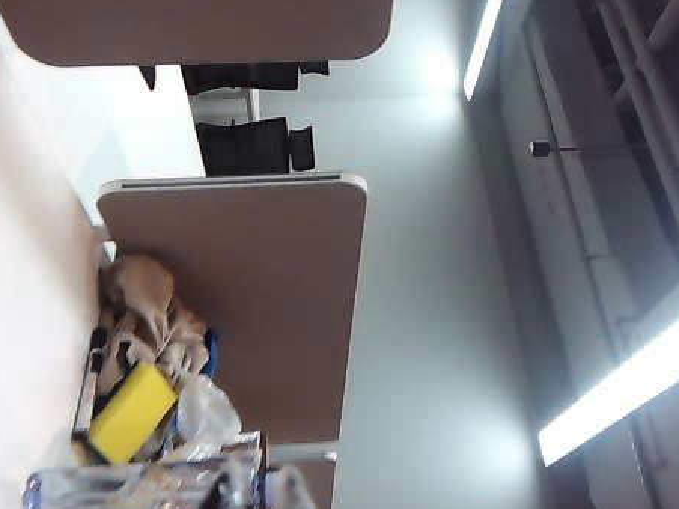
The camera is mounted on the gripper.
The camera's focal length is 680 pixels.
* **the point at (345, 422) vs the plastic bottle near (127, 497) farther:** the point at (345, 422)
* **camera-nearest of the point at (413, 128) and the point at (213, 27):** the point at (213, 27)
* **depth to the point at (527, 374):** 5.2 metres
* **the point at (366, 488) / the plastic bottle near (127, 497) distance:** 4.4 metres
